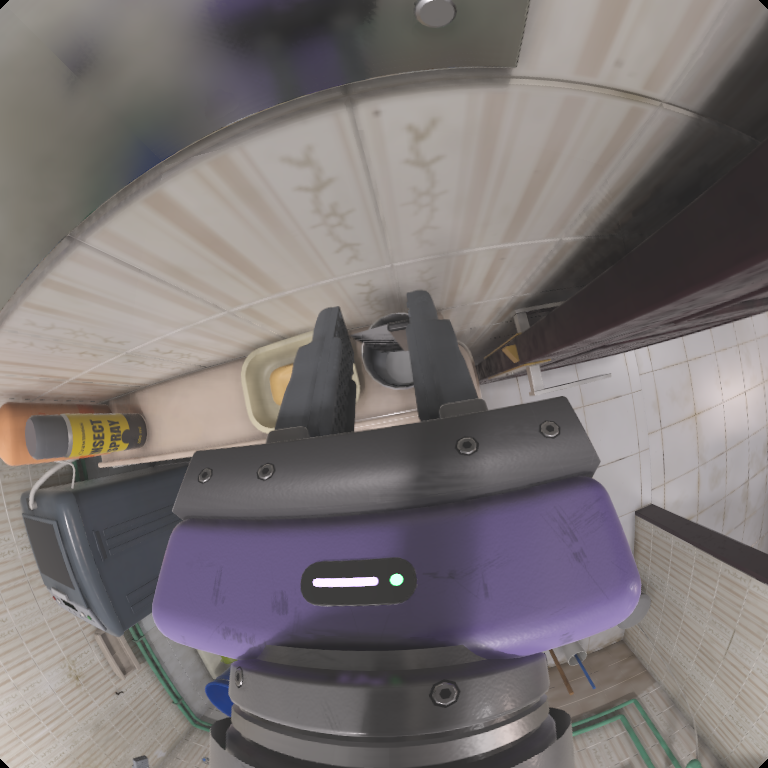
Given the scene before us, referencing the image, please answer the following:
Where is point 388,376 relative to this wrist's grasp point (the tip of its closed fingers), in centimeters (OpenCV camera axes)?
(0.8, 2.0, 22.2)

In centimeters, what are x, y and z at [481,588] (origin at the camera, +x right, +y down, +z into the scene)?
(1.5, 3.0, 4.0)

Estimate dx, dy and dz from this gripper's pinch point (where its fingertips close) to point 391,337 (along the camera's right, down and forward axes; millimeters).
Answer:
(6, 4, 17)

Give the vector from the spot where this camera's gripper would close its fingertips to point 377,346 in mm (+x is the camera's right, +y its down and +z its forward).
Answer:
(-2, 3, 62)

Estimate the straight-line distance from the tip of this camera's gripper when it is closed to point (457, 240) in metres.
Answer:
0.12

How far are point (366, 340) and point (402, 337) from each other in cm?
2.0

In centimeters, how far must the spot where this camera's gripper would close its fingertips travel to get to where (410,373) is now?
23.9

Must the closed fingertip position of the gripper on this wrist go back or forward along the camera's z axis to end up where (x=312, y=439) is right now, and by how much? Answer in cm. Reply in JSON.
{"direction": "back", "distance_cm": 8.0}

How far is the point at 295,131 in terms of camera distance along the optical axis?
96mm

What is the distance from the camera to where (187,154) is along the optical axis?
88 mm

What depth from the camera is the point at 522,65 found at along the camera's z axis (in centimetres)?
7.0

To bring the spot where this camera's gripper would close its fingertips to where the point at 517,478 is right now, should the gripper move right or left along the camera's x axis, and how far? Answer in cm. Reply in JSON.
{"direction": "right", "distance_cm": 2.7}

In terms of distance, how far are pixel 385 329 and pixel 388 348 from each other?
0.09 meters

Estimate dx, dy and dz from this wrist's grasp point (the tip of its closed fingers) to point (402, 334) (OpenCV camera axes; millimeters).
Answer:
(12, 4, 7)

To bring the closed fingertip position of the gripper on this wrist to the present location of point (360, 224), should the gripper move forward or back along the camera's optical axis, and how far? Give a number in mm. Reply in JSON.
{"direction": "forward", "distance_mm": 27}

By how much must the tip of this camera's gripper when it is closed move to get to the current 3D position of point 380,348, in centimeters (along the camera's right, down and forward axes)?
(0.0, 0.3, 8.2)

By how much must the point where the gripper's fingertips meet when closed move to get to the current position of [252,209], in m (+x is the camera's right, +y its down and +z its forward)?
(-0.064, -0.061, -0.012)

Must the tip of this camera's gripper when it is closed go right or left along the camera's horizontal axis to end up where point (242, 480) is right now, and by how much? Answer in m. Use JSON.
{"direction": "left", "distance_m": 0.029}

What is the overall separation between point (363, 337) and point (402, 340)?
0.04 meters

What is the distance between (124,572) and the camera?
2.320 feet
